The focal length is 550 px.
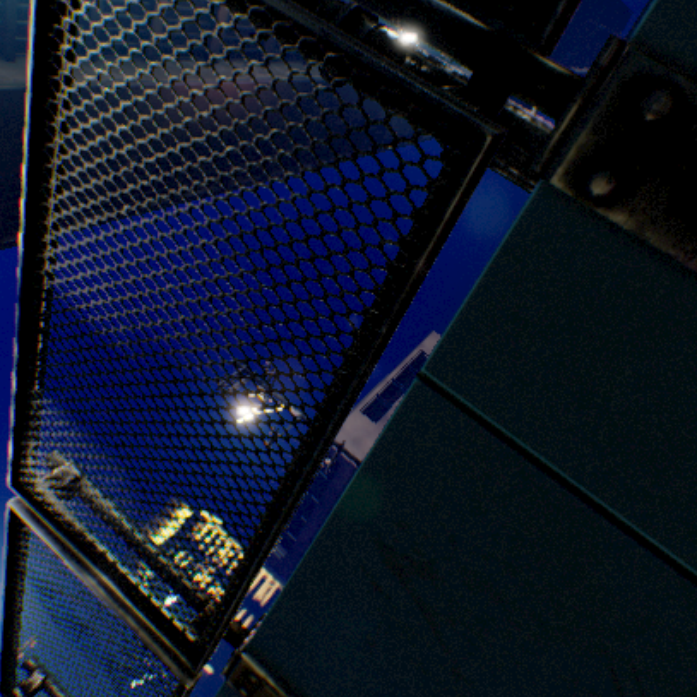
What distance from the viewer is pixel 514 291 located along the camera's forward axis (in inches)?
45.2

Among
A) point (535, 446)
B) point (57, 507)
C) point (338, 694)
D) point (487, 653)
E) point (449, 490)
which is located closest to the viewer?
point (535, 446)

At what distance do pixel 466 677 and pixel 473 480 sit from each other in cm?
74

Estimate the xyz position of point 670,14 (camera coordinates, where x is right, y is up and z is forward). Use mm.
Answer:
(522, 540, 806)

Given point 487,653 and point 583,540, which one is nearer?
point 583,540

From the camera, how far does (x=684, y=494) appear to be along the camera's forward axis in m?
1.14

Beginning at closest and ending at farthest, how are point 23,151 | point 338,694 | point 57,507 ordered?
point 338,694 → point 57,507 → point 23,151

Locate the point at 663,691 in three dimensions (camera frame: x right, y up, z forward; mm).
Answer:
(780, -833, 1383)

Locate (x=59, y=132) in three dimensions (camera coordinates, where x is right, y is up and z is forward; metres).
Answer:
(-0.80, 0.61, 1.53)

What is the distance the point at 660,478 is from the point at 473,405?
16.6 inches

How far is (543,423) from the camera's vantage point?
1.25 metres

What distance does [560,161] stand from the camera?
96 centimetres

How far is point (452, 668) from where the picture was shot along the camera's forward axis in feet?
5.82

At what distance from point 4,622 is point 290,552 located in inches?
1784

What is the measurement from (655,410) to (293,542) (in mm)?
47287

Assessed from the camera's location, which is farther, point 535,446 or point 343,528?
point 343,528

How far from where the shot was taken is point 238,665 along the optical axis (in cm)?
245

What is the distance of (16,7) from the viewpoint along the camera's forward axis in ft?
38.6

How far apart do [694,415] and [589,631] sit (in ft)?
2.27

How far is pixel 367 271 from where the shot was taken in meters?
1.17

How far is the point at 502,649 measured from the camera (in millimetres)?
1623

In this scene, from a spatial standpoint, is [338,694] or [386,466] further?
[338,694]

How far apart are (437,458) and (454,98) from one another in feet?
2.94
